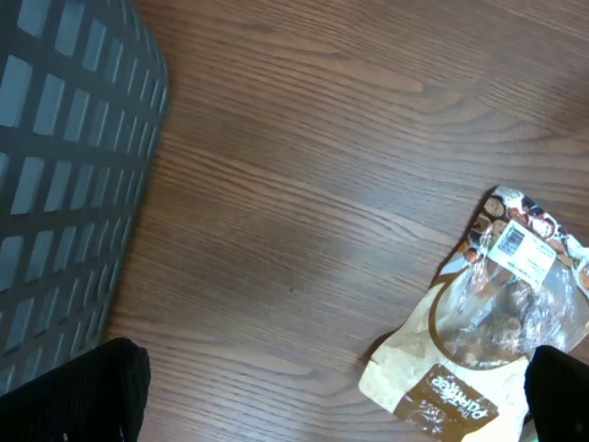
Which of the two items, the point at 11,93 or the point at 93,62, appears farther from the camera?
the point at 93,62

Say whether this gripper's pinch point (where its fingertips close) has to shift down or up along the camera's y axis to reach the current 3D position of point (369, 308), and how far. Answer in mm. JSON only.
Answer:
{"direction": "down", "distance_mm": 49}

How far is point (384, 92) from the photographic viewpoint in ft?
1.18

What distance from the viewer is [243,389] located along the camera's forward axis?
0.38 meters

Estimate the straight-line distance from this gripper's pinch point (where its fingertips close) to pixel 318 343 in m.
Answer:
0.29

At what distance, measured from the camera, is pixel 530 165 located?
1.163 ft

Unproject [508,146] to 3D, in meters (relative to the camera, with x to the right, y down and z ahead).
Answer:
(0.201, -0.070, 0.355)

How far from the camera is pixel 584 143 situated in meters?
0.35

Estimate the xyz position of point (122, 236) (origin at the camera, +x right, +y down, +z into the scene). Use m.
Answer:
(-0.144, 0.013, 0.351)

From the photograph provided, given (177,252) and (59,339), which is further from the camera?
(177,252)

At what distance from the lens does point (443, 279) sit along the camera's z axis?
1.174 ft

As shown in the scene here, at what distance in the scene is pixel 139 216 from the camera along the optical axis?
1.250ft

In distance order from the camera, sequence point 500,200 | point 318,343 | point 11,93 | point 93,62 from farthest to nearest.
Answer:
1. point 318,343
2. point 500,200
3. point 93,62
4. point 11,93

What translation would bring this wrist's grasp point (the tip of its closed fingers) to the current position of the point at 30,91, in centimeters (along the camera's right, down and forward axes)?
(-11.8, -8.8, 8.1)

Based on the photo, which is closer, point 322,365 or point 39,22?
point 39,22

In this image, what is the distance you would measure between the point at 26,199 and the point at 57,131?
3.5cm

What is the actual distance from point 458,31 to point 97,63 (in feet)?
0.99

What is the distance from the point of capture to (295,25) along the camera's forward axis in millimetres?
363

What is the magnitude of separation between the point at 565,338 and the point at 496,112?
212mm

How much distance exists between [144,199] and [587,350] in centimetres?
44.7

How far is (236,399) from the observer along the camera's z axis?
38.5 centimetres

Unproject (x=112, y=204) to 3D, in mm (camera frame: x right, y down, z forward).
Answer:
(-133, -12, 307)

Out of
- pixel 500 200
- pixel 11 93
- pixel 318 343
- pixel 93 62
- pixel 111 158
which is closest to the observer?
pixel 11 93

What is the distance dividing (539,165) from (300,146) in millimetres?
226

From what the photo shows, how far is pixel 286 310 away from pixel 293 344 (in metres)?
0.03

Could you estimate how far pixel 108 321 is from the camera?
0.39 m

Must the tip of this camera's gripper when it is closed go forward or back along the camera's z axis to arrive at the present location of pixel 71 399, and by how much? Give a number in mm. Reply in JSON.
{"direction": "back", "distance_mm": 19}
